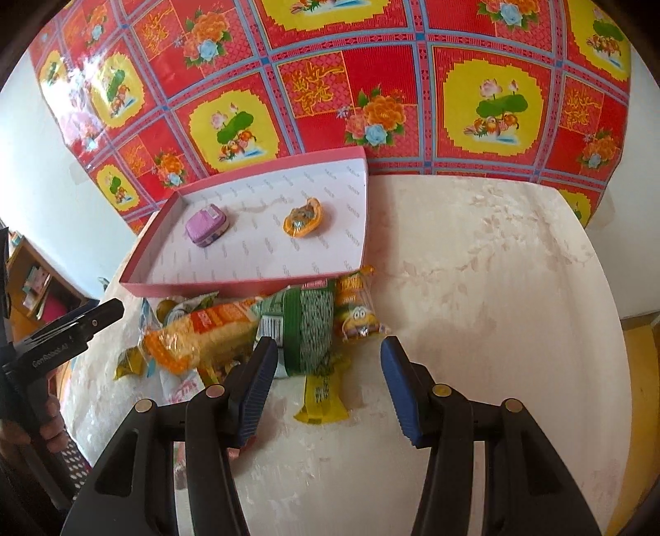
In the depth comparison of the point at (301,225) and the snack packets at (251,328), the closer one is the snack packets at (251,328).
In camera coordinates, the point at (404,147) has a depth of 0.238 m.
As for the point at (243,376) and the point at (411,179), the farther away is the point at (411,179).
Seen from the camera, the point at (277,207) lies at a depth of 0.264 m.
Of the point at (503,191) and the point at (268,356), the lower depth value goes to the point at (268,356).
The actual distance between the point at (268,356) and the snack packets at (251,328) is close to 0.048 m.
